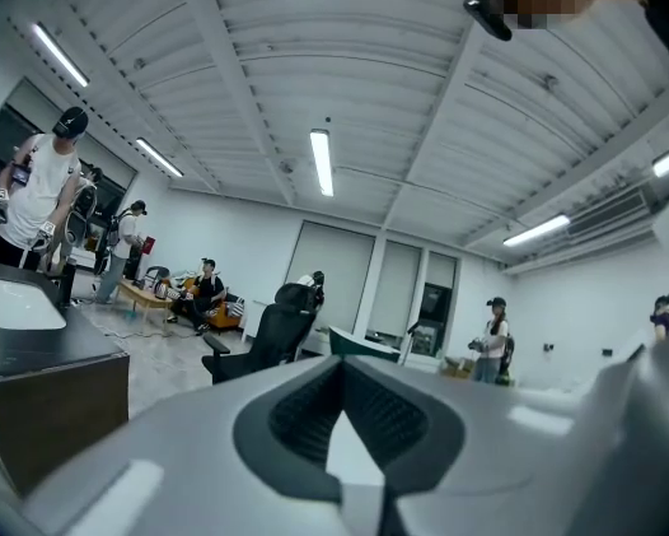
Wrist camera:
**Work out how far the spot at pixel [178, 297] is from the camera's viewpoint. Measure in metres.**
2.51 m

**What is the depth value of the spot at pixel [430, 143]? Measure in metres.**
1.49 m

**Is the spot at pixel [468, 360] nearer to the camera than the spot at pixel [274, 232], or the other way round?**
The spot at pixel [468, 360]

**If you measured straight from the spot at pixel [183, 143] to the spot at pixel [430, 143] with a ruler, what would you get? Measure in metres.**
3.62 m

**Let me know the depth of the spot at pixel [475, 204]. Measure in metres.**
2.02 m

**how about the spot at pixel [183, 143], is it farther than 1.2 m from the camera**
Yes

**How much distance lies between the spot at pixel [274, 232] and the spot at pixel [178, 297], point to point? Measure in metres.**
2.08 m

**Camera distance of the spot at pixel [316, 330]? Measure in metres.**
3.45 m

